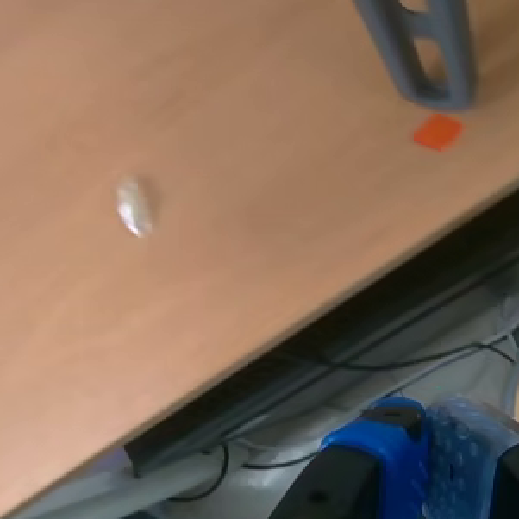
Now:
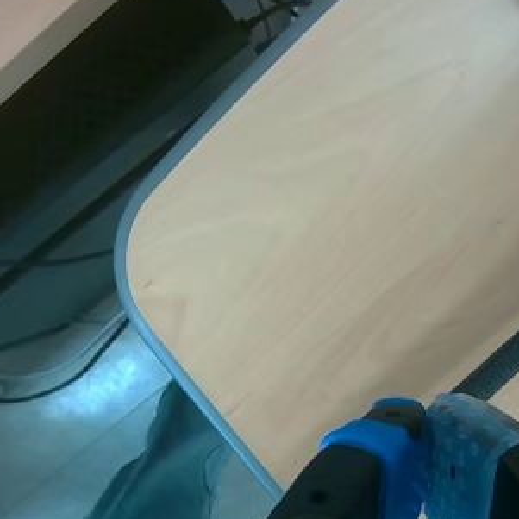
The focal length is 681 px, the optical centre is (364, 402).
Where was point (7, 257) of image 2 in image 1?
[337, 359]
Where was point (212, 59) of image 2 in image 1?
out of view
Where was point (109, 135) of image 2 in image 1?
[453, 270]
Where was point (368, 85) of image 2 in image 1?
out of view
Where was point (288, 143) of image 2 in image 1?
out of view
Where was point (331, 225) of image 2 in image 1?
out of view
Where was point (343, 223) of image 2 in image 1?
out of view
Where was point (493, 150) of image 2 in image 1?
out of view
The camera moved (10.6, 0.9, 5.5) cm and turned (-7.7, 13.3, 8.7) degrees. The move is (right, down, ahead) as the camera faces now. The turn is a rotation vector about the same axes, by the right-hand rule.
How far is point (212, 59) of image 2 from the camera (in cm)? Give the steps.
In image 1: out of view, so can't triangulate
Depth: about 47.6 cm
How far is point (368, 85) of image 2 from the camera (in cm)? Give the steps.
In image 1: out of view, so can't triangulate
Depth: about 31.5 cm
